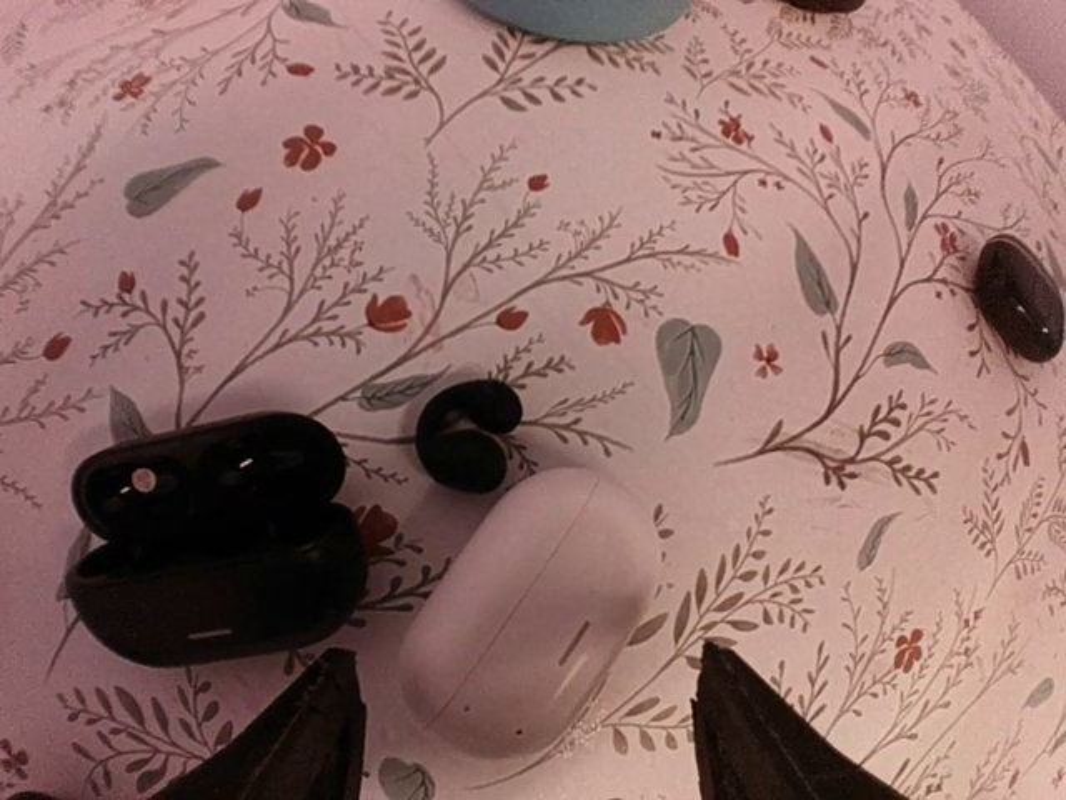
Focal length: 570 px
The width of the protruding earbud at (x=460, y=424) is 1.8cm.
Depth comparison of the charging case at (x=517, y=640) and the protruding earbud at (x=460, y=424): the farther is the protruding earbud.
